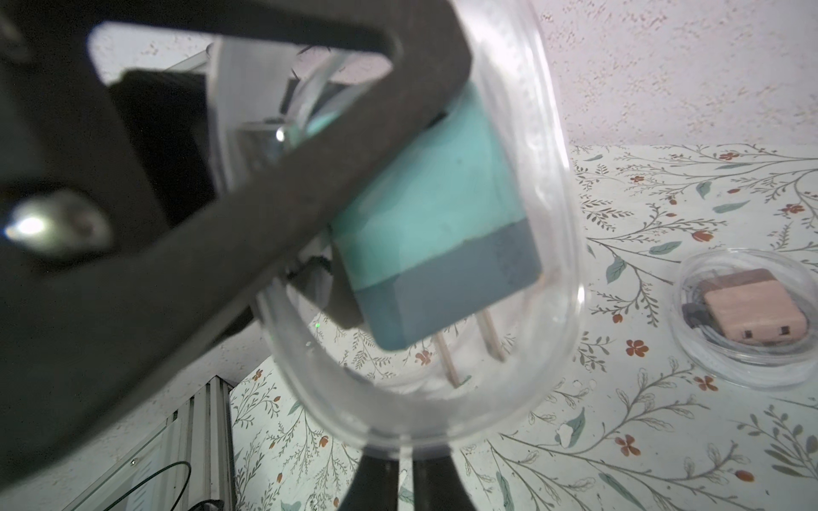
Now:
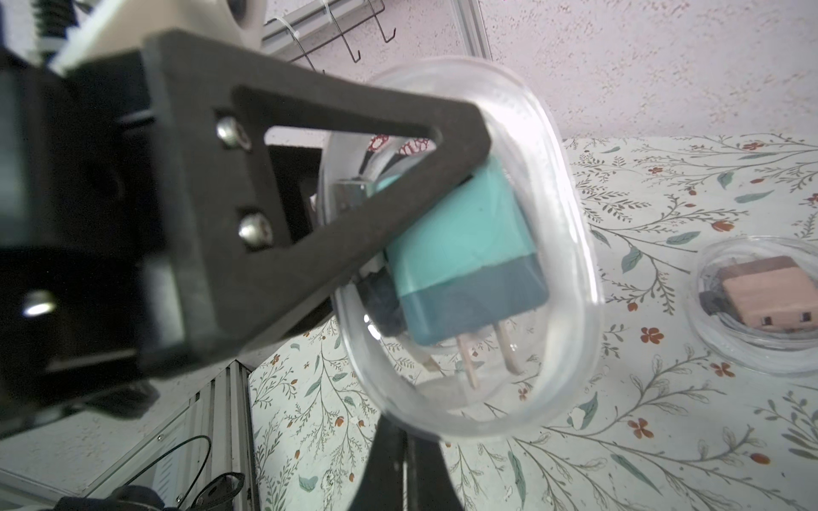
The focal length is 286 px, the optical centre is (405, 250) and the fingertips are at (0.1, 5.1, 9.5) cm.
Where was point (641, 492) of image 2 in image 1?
out of view
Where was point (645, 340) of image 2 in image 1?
[630, 353]
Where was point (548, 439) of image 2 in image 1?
[536, 458]
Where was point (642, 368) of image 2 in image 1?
[628, 382]
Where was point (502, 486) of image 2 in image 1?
[490, 508]
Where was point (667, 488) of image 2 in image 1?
[655, 509]
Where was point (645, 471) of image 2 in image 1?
[632, 490]
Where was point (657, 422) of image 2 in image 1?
[644, 438]
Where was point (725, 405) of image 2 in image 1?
[709, 420]
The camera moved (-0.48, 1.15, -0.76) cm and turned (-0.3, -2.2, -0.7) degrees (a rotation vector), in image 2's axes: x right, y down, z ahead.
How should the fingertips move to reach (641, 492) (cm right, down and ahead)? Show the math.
In image 1: out of view, so can't triangulate
Estimated depth ≈ 19.1 cm
Right of the camera ≈ 15.8 cm
Down from the camera ≈ 15.1 cm
Offset = (right, down, depth) - fingertips = (15.8, 15.1, 19.1) - (0.1, 5.1, 9.5) = (15.7, 10.0, 9.6) cm
Would closing now pinch that exact spot? no
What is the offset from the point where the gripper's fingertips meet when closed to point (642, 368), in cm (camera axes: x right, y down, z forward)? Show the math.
In image 1: (628, 382)
Lens distortion: small, but non-square pixels can throw off triangulation
Estimated depth ≈ 24.0 cm
Right of the camera ≈ 20.0 cm
Down from the camera ≈ 9.3 cm
Offset = (right, down, depth) - fingertips = (20.0, 9.3, 24.0) - (0.1, 5.1, 9.5) = (19.9, 4.2, 14.5) cm
Would closing now pinch that exact spot? no
